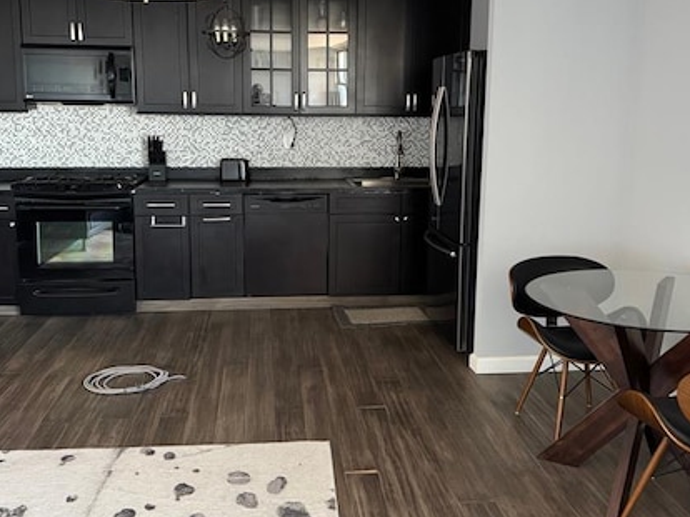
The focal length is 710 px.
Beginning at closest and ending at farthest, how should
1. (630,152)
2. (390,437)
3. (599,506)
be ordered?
(599,506)
(390,437)
(630,152)

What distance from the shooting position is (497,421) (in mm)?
3481

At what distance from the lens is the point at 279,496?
109 inches

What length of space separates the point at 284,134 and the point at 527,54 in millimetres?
2401

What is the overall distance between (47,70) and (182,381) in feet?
8.84

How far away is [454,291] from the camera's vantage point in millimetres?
4314

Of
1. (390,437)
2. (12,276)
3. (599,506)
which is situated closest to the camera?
(599,506)

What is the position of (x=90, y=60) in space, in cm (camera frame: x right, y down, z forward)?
(-188, -146, 515)

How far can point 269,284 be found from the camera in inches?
207

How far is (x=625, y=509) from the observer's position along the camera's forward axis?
2.63 m

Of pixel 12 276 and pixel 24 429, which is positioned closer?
pixel 24 429

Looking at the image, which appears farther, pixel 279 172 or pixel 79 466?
pixel 279 172

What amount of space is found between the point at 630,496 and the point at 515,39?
2.30 meters

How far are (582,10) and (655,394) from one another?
2078 millimetres

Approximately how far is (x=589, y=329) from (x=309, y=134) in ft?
11.3

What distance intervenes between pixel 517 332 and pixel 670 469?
1212mm

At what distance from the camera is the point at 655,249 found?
368 cm

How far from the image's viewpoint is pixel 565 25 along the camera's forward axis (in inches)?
148

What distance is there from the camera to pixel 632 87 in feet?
12.6

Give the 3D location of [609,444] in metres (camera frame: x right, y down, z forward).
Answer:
(1.19, 0.84, 3.28)

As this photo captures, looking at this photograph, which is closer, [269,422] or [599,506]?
[599,506]

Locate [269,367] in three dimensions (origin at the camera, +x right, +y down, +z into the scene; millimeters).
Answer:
(-438, 625, 4124)

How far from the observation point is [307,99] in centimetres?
535
